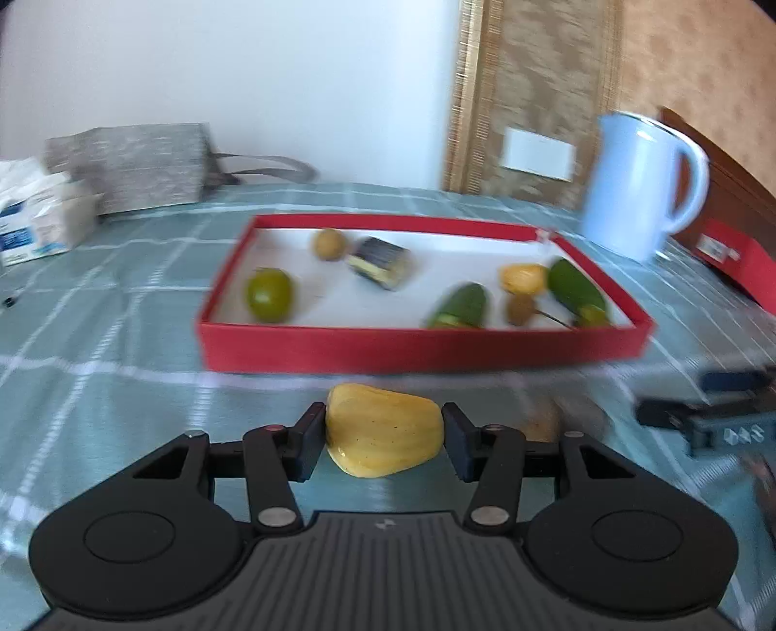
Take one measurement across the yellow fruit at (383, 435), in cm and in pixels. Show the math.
Real size ≈ 3.4 cm
Endpoints: (381, 476), (387, 390)
Apparent size = √((387 − 381)² + (476 − 390)²) = 86 px
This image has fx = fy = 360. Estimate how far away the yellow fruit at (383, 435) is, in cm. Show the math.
Depth = focal length × real size / apparent size = 360 × 3.4 / 86 = 14.2 cm
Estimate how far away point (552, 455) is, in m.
0.086
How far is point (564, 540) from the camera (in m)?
0.048
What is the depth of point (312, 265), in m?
0.306
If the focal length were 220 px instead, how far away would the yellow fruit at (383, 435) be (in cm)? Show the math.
Depth = focal length × real size / apparent size = 220 × 3.4 / 86 = 8.7 cm
